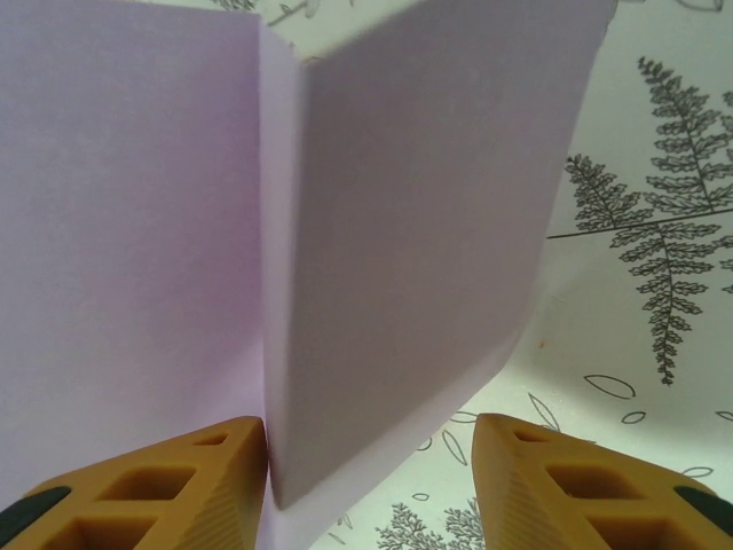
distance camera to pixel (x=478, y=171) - 9.0 centimetres.
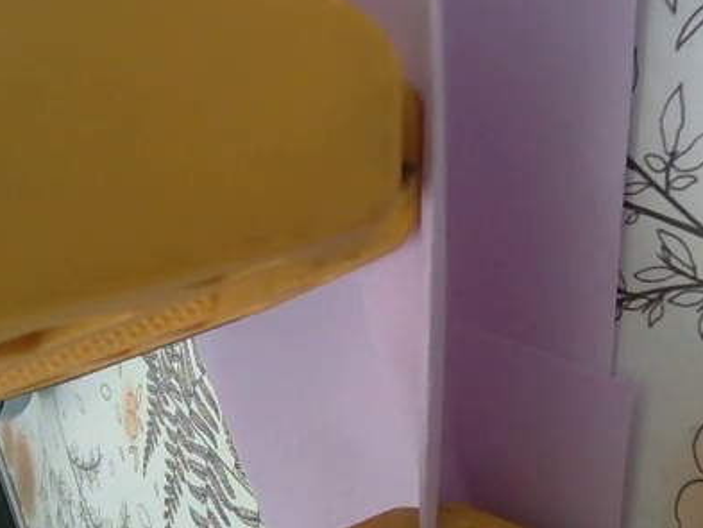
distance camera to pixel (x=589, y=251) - 7.8 centimetres.
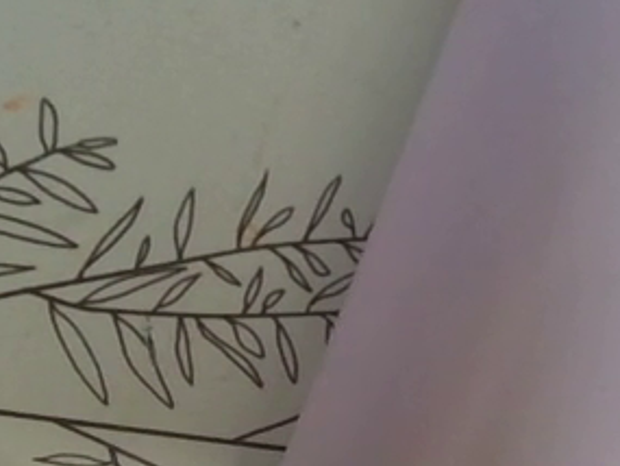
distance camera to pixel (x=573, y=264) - 7.6 centimetres.
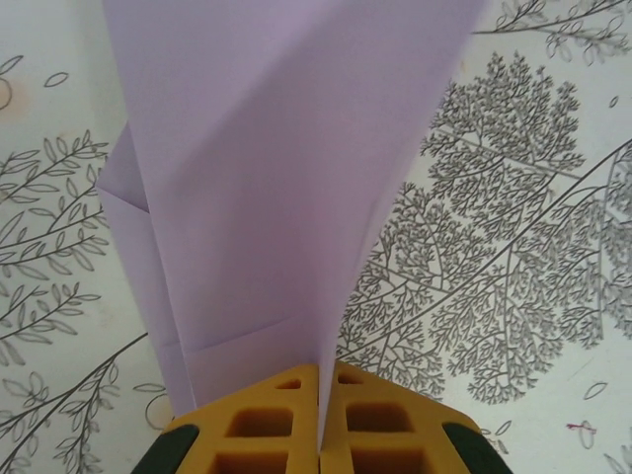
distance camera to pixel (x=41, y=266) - 9.3 centimetres.
